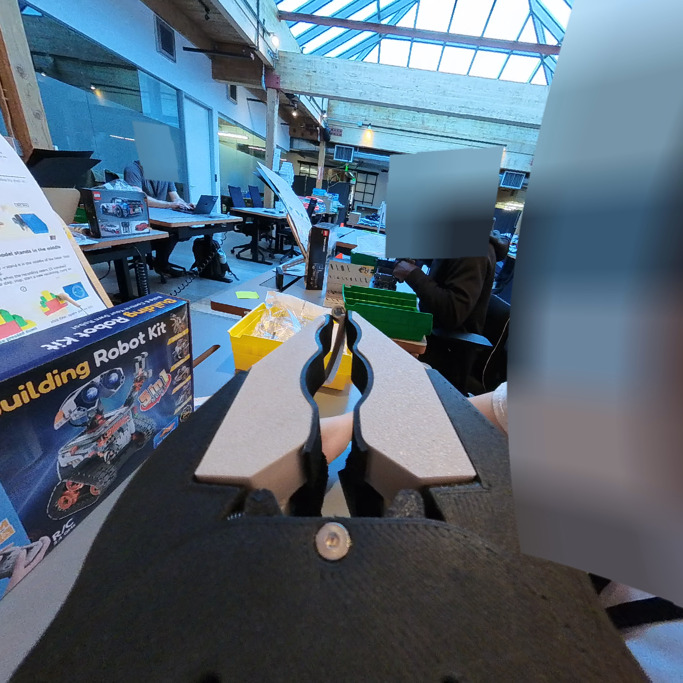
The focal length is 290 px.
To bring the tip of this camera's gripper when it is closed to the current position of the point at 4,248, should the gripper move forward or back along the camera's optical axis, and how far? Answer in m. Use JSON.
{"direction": "forward", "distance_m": 0.192}

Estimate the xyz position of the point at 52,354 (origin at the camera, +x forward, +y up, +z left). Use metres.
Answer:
(0.271, -0.013, 0.274)

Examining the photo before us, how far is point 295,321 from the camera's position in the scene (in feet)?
2.43

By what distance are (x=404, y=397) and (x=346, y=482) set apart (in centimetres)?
40.8

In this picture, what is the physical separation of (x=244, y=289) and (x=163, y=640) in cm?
120.2

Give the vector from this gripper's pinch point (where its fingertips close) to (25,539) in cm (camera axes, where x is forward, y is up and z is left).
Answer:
(13.2, -21.1, 31.3)

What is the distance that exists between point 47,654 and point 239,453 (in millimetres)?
38

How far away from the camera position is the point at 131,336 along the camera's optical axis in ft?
1.14

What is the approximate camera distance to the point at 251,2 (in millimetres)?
4335

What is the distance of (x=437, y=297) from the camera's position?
1127mm

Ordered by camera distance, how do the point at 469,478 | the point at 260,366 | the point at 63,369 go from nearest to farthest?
the point at 469,478 → the point at 260,366 → the point at 63,369

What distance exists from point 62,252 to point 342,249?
1.79 metres

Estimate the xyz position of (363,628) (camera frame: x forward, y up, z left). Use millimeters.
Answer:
(41, -41, -3)

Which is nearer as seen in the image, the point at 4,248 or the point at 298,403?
the point at 298,403

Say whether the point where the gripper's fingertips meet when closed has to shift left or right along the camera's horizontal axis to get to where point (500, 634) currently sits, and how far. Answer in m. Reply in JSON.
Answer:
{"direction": "right", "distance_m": 0.023}

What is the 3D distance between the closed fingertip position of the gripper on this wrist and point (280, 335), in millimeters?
567

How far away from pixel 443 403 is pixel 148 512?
7.5cm

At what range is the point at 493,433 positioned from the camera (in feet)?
0.24

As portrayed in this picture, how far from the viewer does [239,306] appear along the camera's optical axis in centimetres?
97.6

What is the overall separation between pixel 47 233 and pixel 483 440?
57.4 cm

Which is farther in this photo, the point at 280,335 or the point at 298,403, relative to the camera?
the point at 280,335

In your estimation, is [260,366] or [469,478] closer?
[469,478]

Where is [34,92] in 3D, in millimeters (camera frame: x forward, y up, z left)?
(2085, 1811, 2233)

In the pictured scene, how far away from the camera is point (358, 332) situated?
117 mm

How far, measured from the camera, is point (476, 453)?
69 millimetres

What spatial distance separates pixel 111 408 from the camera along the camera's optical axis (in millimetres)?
345

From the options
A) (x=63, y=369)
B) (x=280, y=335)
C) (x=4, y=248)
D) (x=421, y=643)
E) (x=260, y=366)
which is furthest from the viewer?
(x=280, y=335)
